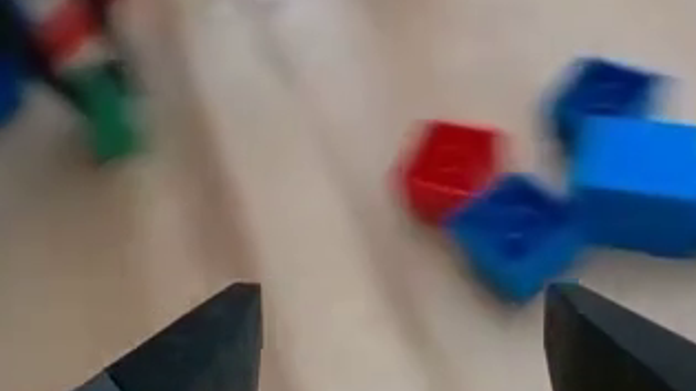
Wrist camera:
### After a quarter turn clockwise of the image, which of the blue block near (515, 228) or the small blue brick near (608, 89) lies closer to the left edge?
The blue block

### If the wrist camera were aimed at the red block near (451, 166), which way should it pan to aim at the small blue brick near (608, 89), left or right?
Right

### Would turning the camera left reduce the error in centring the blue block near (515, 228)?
No

